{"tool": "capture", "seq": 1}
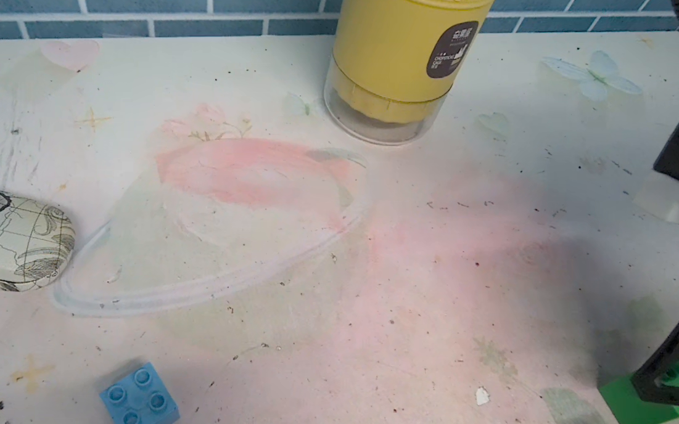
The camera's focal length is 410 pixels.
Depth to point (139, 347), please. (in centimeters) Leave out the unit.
24.0
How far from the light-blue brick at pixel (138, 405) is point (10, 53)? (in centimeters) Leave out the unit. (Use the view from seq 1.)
36.5
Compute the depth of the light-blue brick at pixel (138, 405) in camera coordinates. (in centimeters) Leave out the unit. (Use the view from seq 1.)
20.1
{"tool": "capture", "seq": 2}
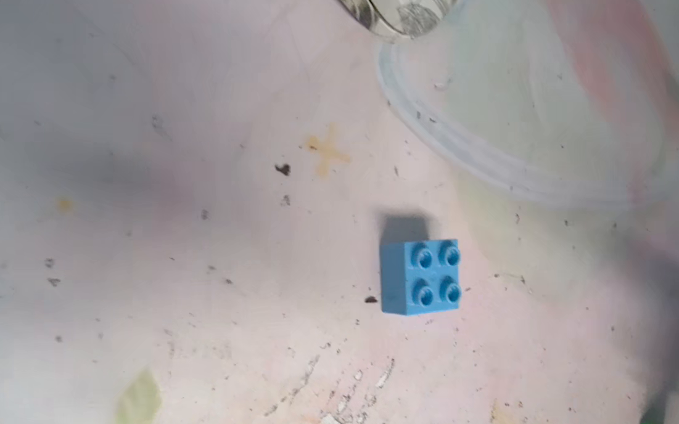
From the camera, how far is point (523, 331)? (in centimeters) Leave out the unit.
25.9
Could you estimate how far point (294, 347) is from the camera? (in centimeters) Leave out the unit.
18.4
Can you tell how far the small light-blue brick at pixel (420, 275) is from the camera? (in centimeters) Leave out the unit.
20.1
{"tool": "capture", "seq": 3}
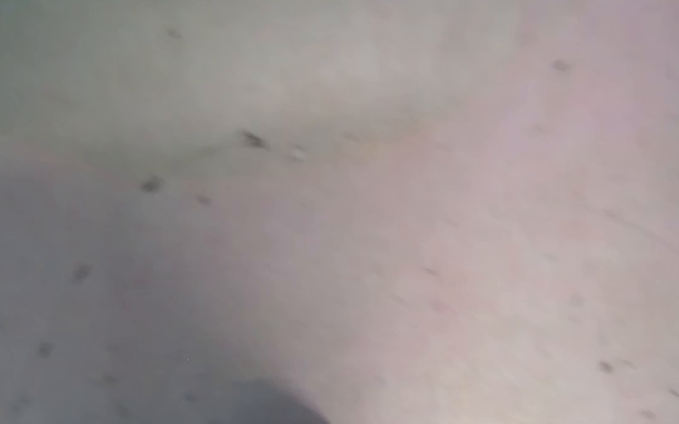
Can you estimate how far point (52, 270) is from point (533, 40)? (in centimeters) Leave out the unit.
10.3
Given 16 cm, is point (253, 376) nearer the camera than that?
Yep.
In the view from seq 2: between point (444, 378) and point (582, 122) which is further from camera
point (582, 122)
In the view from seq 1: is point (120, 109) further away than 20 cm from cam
Yep.
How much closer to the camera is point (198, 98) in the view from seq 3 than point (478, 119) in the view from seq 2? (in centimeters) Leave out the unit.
17.1
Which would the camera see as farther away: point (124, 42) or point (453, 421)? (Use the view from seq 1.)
point (124, 42)
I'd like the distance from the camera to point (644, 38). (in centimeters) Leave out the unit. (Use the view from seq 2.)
33.3
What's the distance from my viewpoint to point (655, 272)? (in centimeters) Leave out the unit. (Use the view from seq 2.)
32.9
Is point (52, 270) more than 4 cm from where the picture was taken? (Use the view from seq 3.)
Yep.
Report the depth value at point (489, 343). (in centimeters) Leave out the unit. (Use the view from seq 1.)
30.4
